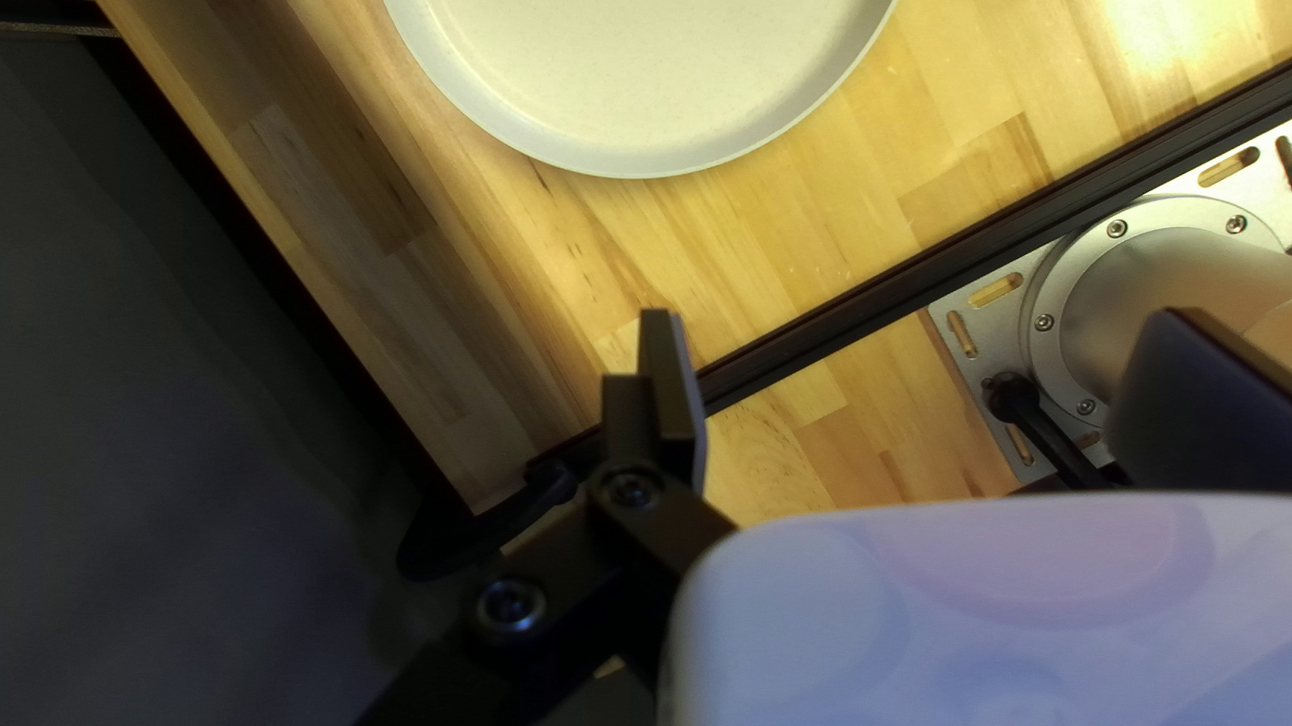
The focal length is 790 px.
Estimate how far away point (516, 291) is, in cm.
43.2
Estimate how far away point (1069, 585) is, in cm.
7.0
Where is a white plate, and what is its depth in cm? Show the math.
Location: (634, 47)
Edges: (411, 51), (865, 51)
Size in pixels = 865 - 411 = 454 px
Real size ≈ 21.3 cm
Depth = focal length × real size / size in pixels = 790 × 21.3 / 454 = 37.1 cm
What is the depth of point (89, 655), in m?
0.331
